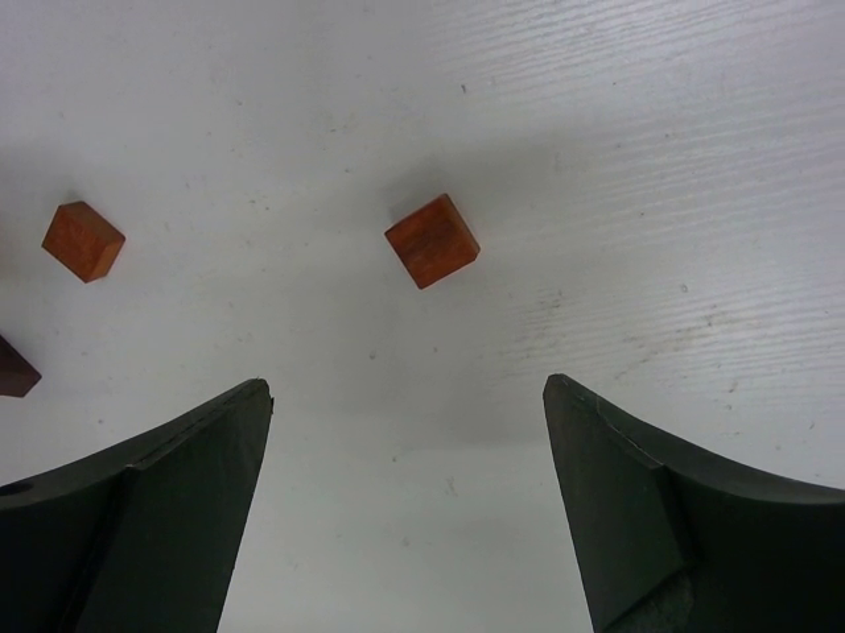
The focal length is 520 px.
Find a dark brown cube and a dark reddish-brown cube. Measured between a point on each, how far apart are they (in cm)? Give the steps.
Dark brown cube: pixel (19, 376), depth ≈ 31.7 cm
Dark reddish-brown cube: pixel (432, 240), depth ≈ 21.8 cm
Difference in the image plane ≈ 26.2 cm
Depth difference = 31.7 − 21.8 = 9.9 cm
Straight-line distance = √(difference in the image plane² + depth difference²) = √(26.2² + 9.9²) = 28.0 cm
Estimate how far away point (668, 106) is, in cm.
19.1
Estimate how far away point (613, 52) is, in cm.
18.8
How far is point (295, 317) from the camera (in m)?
0.264
